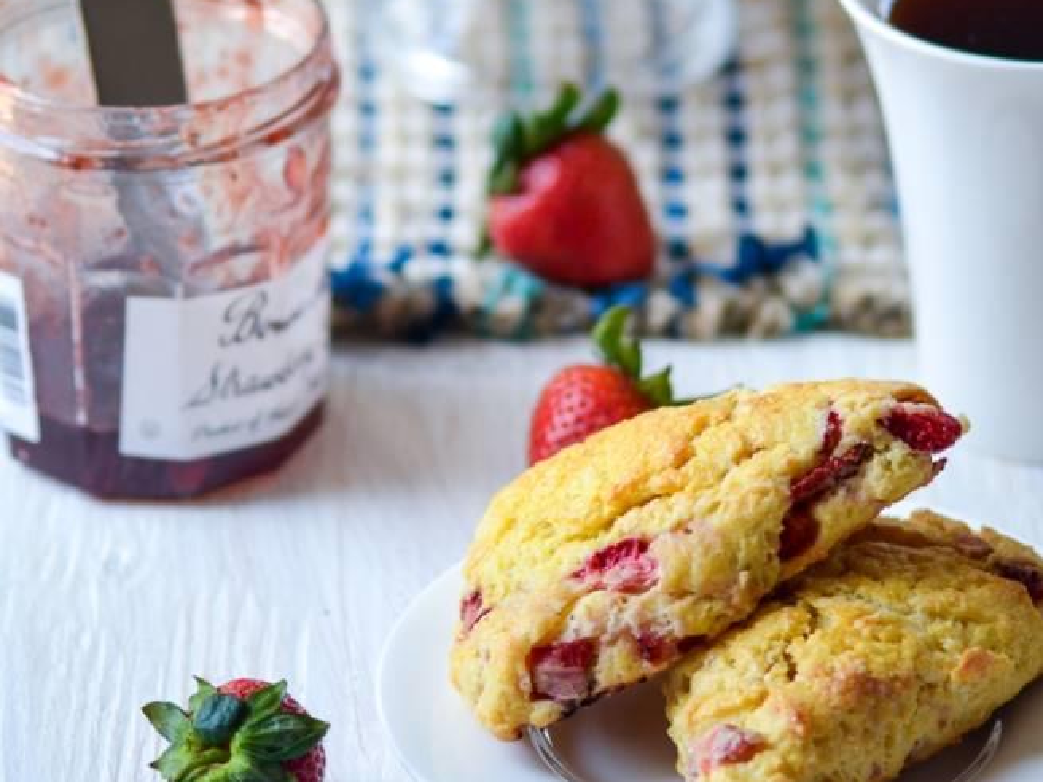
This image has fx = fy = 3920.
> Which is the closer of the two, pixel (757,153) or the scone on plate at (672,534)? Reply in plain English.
The scone on plate at (672,534) is closer to the camera.
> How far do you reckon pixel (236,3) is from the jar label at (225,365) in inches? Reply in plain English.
Roughly 3.5 in in a straight line.
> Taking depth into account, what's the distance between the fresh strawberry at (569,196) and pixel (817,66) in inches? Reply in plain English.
Somewhere around 4.9 in.
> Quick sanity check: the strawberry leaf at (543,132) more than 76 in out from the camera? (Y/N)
N
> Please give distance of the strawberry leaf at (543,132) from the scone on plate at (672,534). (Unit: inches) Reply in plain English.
7.6 in or so.
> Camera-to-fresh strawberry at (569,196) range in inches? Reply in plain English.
About 35.2 in.
